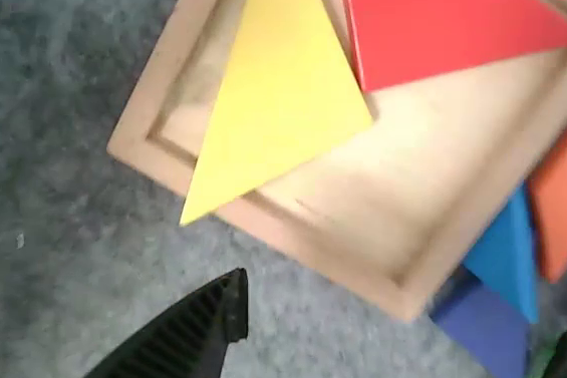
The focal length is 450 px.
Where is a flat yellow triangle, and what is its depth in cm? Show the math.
Position in the image: (277, 91)
Endpoints: (219, 90), (357, 132)
Size in pixels = √((357 - 219)² + (132 - 90)²) = 144 px
Actual size ≈ 4.7 cm
Depth = focal length · actual size / size in pixels = 450 · 4.7 / 144 = 14.7 cm
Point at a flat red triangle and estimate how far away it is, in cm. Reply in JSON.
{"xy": [437, 22], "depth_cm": 14.1}
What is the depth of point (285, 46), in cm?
14.4
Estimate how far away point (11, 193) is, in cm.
16.4
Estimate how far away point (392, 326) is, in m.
0.176
